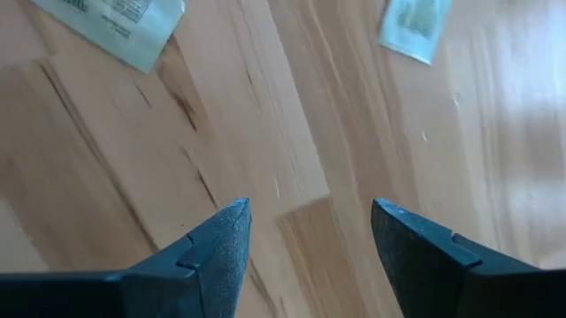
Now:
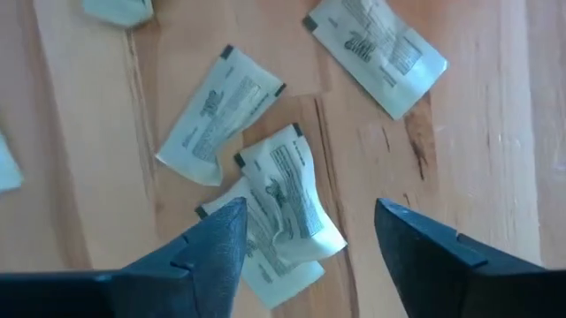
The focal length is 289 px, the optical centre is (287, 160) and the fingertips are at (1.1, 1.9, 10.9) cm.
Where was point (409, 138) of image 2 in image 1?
[168, 90]
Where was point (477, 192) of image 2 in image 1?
[254, 133]
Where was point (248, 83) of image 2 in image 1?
out of view
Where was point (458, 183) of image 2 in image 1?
[233, 127]
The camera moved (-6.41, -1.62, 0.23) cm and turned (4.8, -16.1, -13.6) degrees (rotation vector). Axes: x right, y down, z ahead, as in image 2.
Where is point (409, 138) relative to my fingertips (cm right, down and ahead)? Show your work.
Same point in image 1: (168, 90)
Lens distortion: small
Without the rotation = (168, 90) rotated by (-4.8, 16.1, 13.6) degrees = (271, 104)
Parallax in x = 271 - 409 = -138 px
Pixels from centre = 271 - 287 = -16 px
Depth = (focal length * move right - pixels from centre * move ahead) / parallax = (289 * (-6.41) - (-16) * 0.23) / (-138) = (-1852.49 - (-3.68)) / (-138) = -1848.81 / (-138) = 13.4 cm
Right of the camera = (x - centre x) * depth / focal length = (409 - 287) * 13.4 / 289 = 5.7 cm
Down from the camera = (y - centre y) * depth / focal length = (138 - 160) * 13.4 / 289 = -1.0 cm
Offset = (right, down, depth) - fingertips = (5.7, -1.0, 13.4) - (1.1, 1.9, 10.9) = (4.6, -2.9, 2.5) cm
Between the fingers? no
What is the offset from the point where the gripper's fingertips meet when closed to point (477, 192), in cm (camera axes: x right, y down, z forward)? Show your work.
Same point in image 1: (254, 133)
Lens distortion: small
Without the rotation = (254, 133) rotated by (-4.8, 16.1, 13.6) degrees = (340, 160)
Parallax in x = 340 - 477 = -137 px
Pixels from centre = 340 - 287 = 53 px
Depth = (focal length * move right - pixels from centre * move ahead) / parallax = (289 * (-6.41) - 53 * 0.23) / (-137) = (-1852.49 - 12.19) / (-137) = -1864.68 / (-137) = 13.6 cm
Right of the camera = (x - centre x) * depth / focal length = (477 - 287) * 13.6 / 289 = 8.9 cm
Down from the camera = (y - centre y) * depth / focal length = (192 - 160) * 13.6 / 289 = 1.5 cm
Offset = (right, down, depth) - fingertips = (8.9, 1.5, 13.6) - (1.1, 1.9, 10.9) = (7.8, -0.4, 2.7) cm
Between the fingers? no
